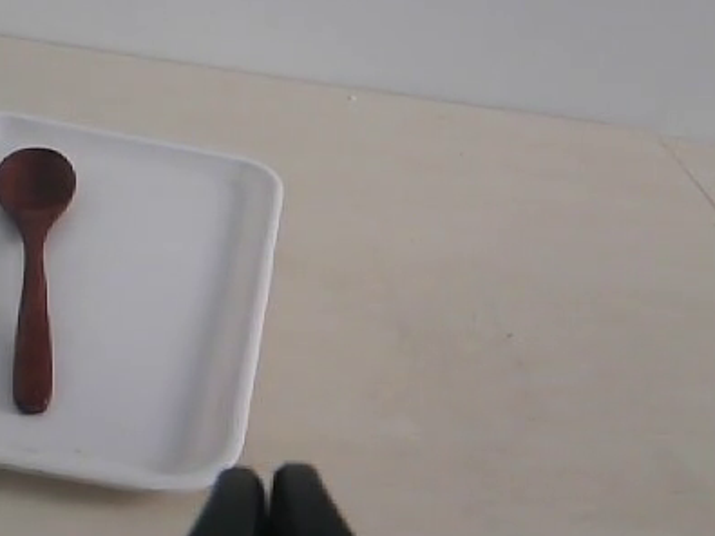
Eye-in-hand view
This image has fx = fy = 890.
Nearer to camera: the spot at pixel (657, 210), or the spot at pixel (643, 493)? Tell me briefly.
It's the spot at pixel (643, 493).
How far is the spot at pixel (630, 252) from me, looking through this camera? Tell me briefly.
Roughly 56.8 centimetres from the viewpoint.
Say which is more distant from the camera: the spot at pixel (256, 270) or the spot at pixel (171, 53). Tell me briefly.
The spot at pixel (171, 53) lies farther out.
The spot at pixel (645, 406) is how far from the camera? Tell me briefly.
Close to 44.3 centimetres.
